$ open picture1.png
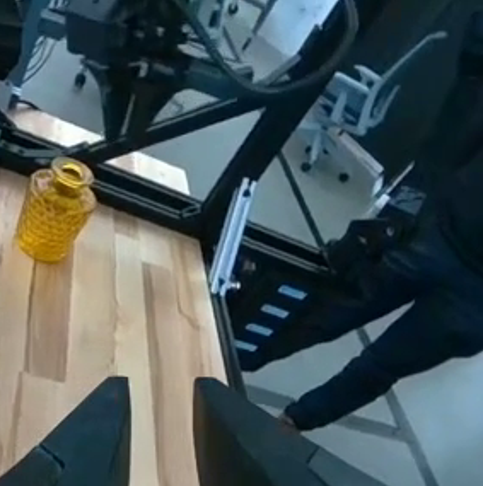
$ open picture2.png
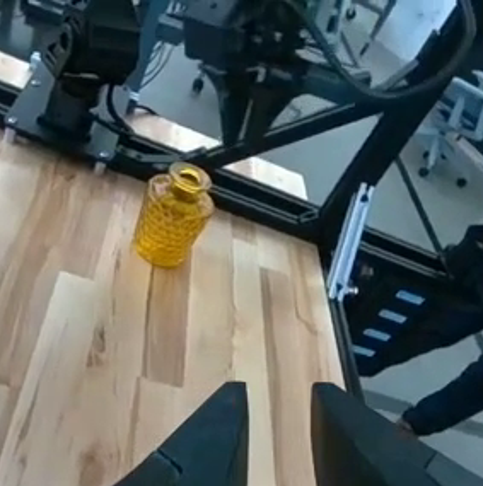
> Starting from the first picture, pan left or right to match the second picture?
Left.
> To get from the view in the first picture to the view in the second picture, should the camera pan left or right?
Left.
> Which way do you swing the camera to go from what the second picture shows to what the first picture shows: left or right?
Right.
